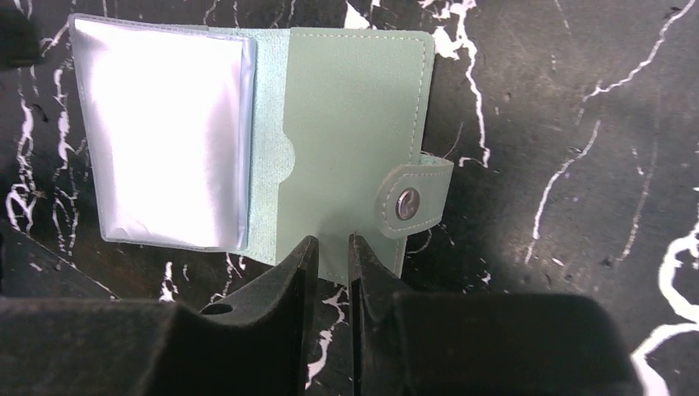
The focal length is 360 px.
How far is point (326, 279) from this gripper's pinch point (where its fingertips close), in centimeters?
2.2

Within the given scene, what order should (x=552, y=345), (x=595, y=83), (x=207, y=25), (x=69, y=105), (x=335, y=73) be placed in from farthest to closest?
1. (x=69, y=105)
2. (x=207, y=25)
3. (x=335, y=73)
4. (x=595, y=83)
5. (x=552, y=345)

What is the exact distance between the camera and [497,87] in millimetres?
125

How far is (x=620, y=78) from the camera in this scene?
0.112 m

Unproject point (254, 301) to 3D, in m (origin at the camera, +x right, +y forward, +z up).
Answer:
(-0.021, 0.078, -0.022)

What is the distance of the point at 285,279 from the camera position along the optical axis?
9.5 cm

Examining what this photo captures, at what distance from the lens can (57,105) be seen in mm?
208

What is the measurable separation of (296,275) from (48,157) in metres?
0.214

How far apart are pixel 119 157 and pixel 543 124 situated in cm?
18.9

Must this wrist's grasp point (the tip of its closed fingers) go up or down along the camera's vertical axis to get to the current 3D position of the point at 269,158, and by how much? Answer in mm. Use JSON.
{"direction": "up", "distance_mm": 37}

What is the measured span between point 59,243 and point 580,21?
30.3 cm

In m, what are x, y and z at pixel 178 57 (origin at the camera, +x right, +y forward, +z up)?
(-0.075, 0.154, 0.063)

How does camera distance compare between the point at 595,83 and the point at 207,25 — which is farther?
the point at 207,25

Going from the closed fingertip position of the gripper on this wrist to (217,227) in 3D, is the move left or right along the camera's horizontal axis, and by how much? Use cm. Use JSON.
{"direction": "left", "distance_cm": 5.6}

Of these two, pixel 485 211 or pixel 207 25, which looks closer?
pixel 485 211

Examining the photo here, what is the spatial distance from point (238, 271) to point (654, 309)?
6.78 inches

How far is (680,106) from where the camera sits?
0.355 feet

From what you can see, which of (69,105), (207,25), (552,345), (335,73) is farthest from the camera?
(69,105)

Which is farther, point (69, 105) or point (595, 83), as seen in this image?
point (69, 105)

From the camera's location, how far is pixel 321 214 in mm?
156

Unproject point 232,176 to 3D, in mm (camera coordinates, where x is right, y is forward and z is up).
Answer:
(-54, 163, 12)

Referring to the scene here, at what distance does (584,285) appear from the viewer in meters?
0.127

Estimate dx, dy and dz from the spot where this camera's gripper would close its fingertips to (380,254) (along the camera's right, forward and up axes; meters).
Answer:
(0.020, 0.000, -0.004)

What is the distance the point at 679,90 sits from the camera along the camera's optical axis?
0.353ft

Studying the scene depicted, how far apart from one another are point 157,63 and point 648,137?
0.190 meters

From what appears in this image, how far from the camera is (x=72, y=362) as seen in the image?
0.098 ft

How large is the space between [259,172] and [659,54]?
15.0 centimetres
